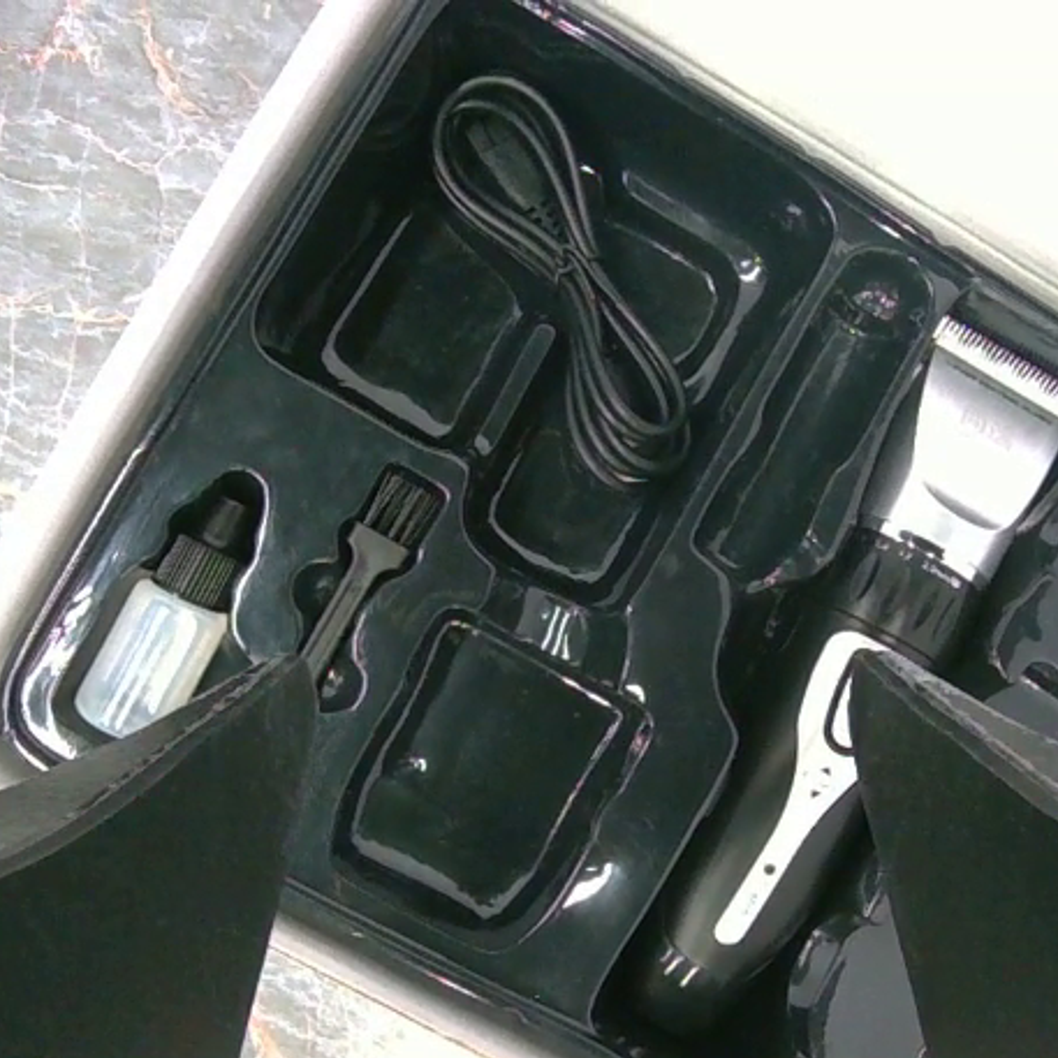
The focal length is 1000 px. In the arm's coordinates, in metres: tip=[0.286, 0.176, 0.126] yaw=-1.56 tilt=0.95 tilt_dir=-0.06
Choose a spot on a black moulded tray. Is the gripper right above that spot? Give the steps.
Black moulded tray: at (542, 681)
Going straight down, the gripper lands at: (552, 656)
Error right in the image ~ -0.002 m
Error up in the image ~ -0.006 m
Image right, in the arm's axes = (cos(yaw), sin(yaw)) = (cos(-1.56), sin(-1.56)) = (0.011, -1.000)
Image up, in the arm's axes = (-sin(yaw), cos(yaw)) = (1.000, 0.011)
Move = error right * image right + error up * image up = -0.002 * (0.011, -1.000) + (-0.006) * (1.000, 0.011) = (-0.006, 0.002) m
New position = tip + move = (0.286, 0.176) + (-0.006, 0.002) = (0.280, 0.178) m
Length of the move = sqrt((-0.006)**2 + 0.002**2) = 0.006 m
Lined up (within 0.02 m)? 0.006 < 0.02, so yes
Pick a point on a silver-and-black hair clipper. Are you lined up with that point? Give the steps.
Silver-and-black hair clipper: at (987, 415)
Going straight down, the gripper lands at: (552, 656)
Error right in the image ~ 0.103 m
Error up in the image ~ 0.056 m
Image right, in the arm's axes = (cos(yaw), sin(yaw)) = (cos(-1.56), sin(-1.56)) = (0.011, -1.000)
Image up, in the arm's axes = (-sin(yaw), cos(yaw)) = (1.000, 0.011)
Move = error right * image right + error up * image up = 0.103 * (0.011, -1.000) + 0.056 * (1.000, 0.011) = (0.057, -0.102) m
New position = tip + move = (0.286, 0.176) + (0.057, -0.102) = (0.343, 0.074) m
Length of the move = sqrt(0.057**2 + (-0.102)**2) = 0.117 m
Lined up (within 0.02 m)? 0.117 >= 0.02, so no
